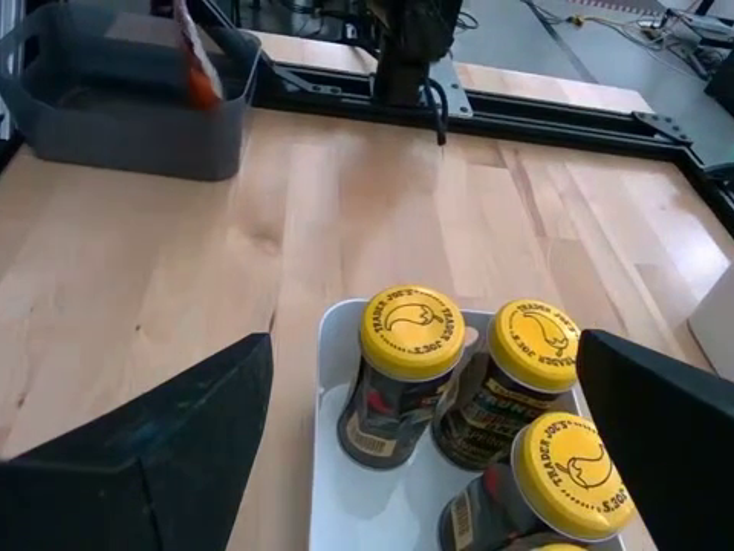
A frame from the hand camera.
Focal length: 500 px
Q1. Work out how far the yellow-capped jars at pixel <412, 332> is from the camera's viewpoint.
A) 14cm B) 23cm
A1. B

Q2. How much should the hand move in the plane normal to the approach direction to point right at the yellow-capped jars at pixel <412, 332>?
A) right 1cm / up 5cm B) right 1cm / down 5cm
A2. B

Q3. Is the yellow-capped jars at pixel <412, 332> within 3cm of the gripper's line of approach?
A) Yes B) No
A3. B

